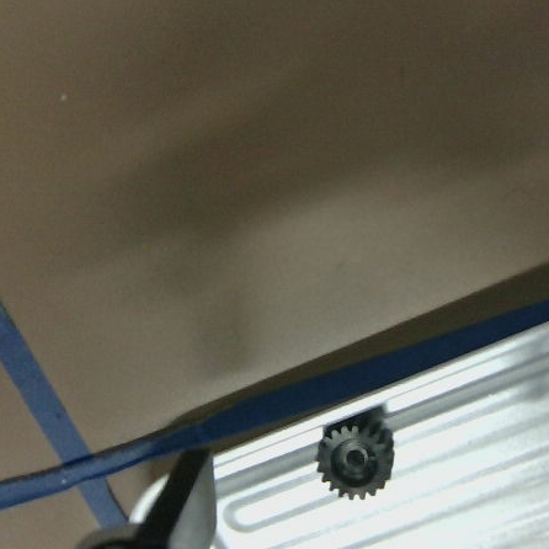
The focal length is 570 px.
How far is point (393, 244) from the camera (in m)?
0.158
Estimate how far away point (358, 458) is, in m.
0.163
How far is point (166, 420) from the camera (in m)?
0.175
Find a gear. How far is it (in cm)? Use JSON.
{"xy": [355, 457], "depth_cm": 16.4}
